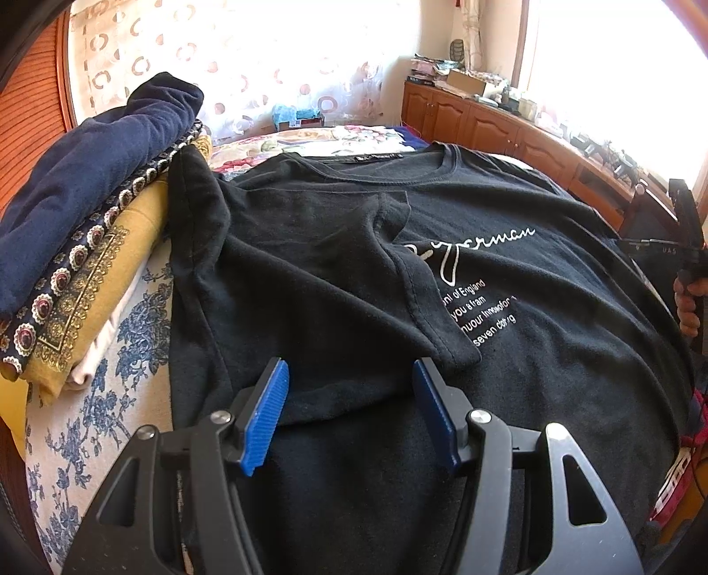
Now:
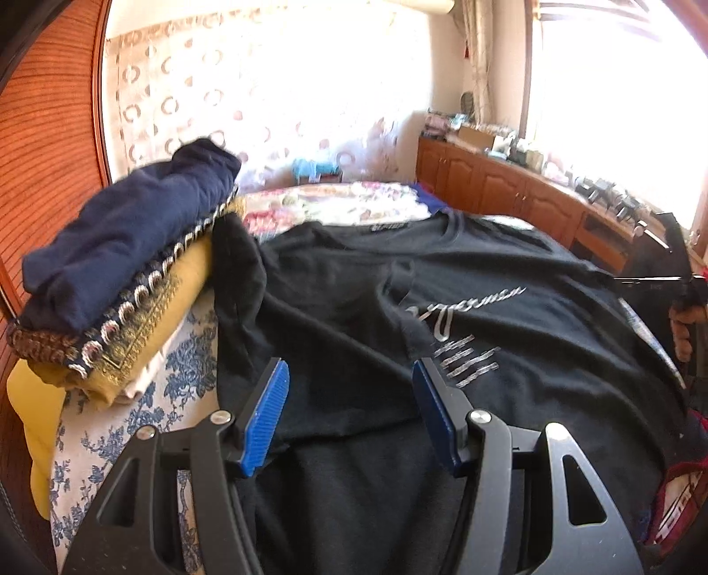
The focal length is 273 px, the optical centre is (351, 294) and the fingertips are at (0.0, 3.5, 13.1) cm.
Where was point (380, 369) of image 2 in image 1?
[370, 324]
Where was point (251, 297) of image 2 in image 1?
[209, 240]
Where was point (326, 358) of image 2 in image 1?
[301, 314]
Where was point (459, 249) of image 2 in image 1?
[459, 182]
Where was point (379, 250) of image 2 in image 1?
[366, 179]
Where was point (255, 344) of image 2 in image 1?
[212, 299]
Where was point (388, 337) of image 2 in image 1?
[382, 281]
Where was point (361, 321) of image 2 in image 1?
[347, 262]
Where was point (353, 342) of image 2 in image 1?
[337, 290]
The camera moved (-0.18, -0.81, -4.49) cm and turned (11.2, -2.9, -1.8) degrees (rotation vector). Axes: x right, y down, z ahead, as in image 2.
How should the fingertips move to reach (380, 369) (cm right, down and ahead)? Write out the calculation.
In image 1: (370, 324)
Lens distortion: too large to triangulate
Depth by eye ~ 16.2 cm
Right of the camera ~ 1.7 cm
Down from the camera ~ 4.6 cm
From the fingertips = (right, down, depth) - fingertips = (1.7, 4.6, 16.2) - (0.0, 3.5, 13.1) = (1.7, 1.1, 3.1) cm
Between the fingers? no
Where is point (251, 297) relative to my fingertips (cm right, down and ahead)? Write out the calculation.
In image 1: (209, 240)
Lens distortion: too large to triangulate
Depth by eye ~ 20.7 cm
Right of the camera ~ -8.0 cm
Down from the camera ~ 0.3 cm
From the fingertips = (right, down, depth) - fingertips = (-8.0, 0.3, 20.7) - (0.0, 3.5, 13.1) = (-8.0, -3.2, 7.6) cm
Between the fingers? no
